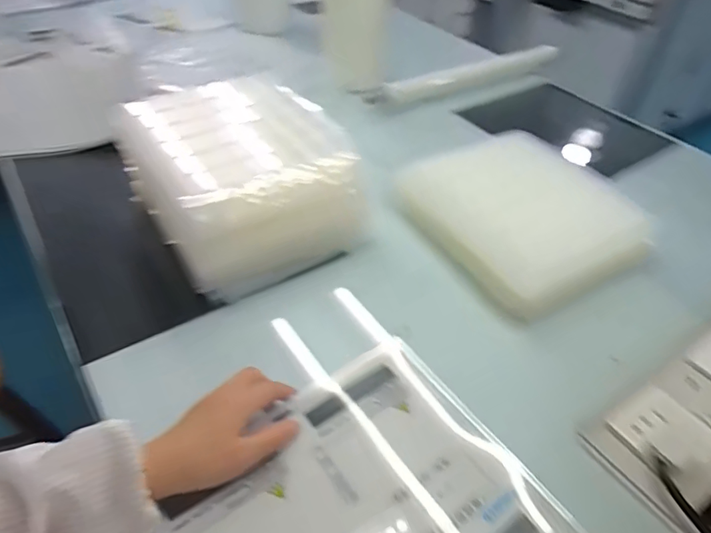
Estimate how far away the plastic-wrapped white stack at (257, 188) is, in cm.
70.5
